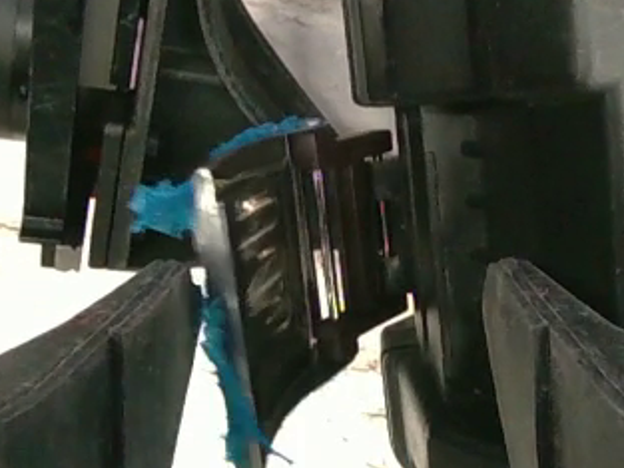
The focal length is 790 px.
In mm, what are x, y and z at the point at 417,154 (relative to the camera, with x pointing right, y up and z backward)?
(25, 19, -183)

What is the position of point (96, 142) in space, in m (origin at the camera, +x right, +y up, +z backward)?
(-0.054, 0.023, -0.200)

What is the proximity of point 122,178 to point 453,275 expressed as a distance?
86 millimetres

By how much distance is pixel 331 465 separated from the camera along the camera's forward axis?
0.35 metres

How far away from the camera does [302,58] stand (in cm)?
31.2

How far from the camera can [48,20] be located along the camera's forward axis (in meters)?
0.17

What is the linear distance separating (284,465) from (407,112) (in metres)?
0.22

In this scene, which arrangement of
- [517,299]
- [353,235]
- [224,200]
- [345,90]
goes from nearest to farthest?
1. [517,299]
2. [224,200]
3. [353,235]
4. [345,90]

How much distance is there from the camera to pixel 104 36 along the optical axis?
7.21 inches

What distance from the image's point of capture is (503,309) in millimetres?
134

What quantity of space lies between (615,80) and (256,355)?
0.09 m

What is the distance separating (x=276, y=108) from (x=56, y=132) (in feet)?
0.19

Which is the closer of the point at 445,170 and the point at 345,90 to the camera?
the point at 445,170

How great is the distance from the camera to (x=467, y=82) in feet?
0.48

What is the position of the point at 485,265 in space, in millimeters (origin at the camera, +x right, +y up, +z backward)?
(39, -7, -176)

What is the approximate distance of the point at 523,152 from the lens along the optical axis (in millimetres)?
144

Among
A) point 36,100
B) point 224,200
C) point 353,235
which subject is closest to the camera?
point 224,200

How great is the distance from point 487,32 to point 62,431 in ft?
0.30

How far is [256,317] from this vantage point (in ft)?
0.55

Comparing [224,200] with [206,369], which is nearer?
[224,200]

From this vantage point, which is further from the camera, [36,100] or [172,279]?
[36,100]

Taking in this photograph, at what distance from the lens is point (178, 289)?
0.13m

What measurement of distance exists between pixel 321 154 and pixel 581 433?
116mm
